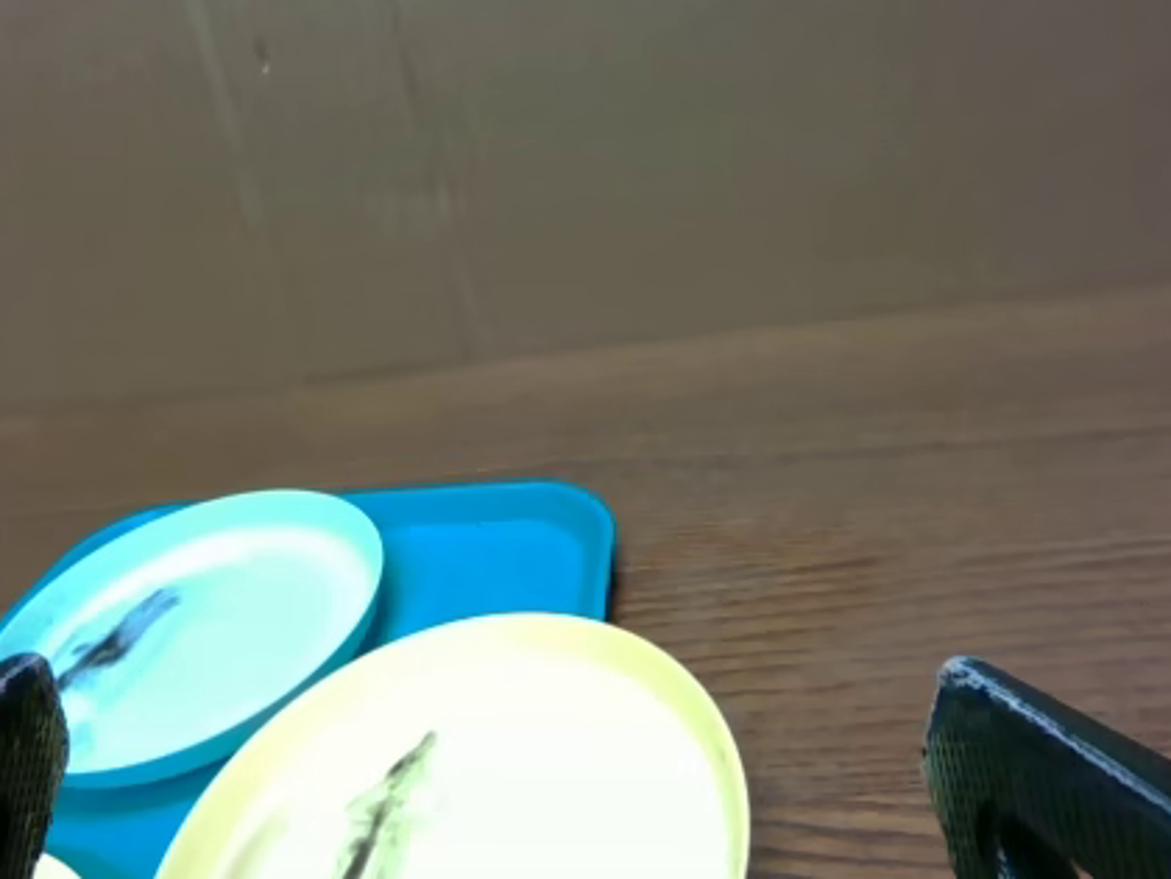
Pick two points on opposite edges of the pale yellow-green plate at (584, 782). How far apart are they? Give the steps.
Physical span ~ 16.8 cm
Edges: (246, 746), (734, 746)
Span in the image = 734 - 246 = 488 px
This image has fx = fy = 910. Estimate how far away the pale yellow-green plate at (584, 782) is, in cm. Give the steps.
Depth = focal length * physical span / span in the image = 910 * 16.8 / 488 = 31.3 cm
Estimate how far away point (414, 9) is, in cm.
57.1
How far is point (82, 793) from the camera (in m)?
0.350
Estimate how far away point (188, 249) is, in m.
0.673
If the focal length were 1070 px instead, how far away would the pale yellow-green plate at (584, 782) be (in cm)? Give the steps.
Depth = focal length * physical span / span in the image = 1070 * 16.8 / 488 = 36.8 cm
